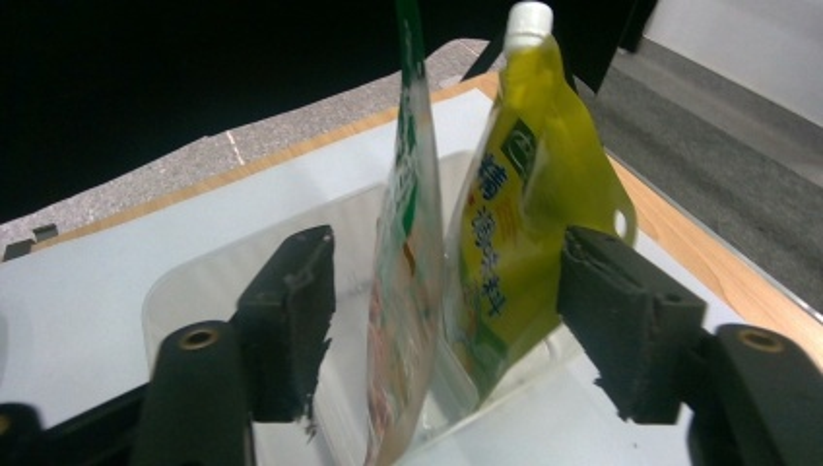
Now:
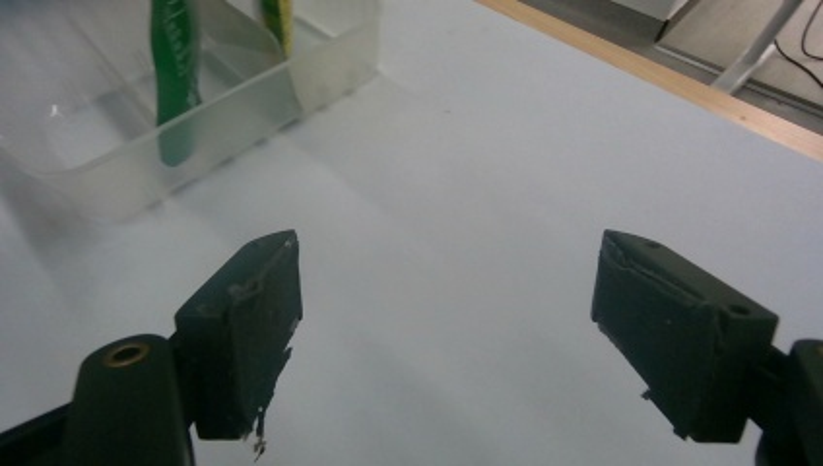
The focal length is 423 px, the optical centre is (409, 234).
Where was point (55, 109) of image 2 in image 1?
hidden
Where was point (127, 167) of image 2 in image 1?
out of view
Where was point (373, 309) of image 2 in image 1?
out of view
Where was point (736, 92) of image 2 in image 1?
out of view
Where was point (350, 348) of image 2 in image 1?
out of view
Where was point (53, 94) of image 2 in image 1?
hidden
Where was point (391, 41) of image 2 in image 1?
hidden
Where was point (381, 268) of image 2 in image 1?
out of view
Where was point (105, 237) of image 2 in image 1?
out of view
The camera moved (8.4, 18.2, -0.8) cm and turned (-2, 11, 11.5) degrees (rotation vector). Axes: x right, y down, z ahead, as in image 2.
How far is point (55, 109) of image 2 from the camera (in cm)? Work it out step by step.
Same point in image 1: hidden, so can't triangulate
Depth ≈ 28.9 cm
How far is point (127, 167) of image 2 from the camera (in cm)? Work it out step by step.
Same point in image 1: out of view, so can't triangulate
Depth ≈ 21.7 cm
